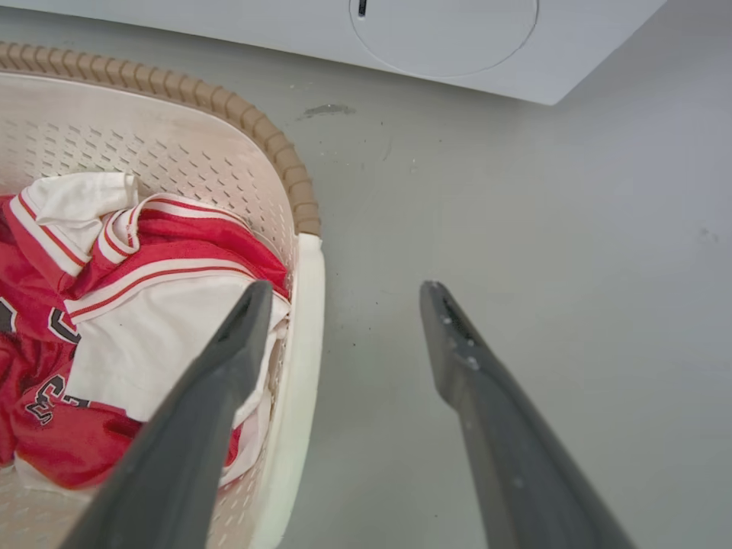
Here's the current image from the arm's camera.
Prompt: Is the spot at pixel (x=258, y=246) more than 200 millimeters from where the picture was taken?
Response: yes

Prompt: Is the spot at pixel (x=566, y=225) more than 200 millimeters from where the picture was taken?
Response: yes

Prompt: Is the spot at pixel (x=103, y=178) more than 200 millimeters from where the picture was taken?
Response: yes

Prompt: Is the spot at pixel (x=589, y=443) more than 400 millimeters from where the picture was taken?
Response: no

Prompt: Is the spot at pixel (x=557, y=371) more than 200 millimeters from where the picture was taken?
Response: yes

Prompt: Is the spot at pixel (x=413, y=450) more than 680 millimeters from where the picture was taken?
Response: no

